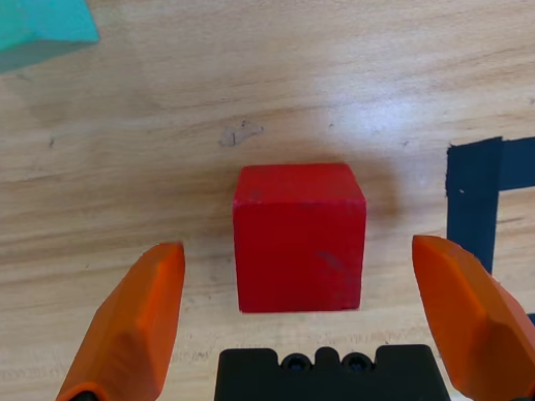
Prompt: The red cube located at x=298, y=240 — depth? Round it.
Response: ~5 in

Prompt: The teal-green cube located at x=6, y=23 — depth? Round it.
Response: ~4 in

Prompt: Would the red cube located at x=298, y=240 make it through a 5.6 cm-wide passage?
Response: Yes

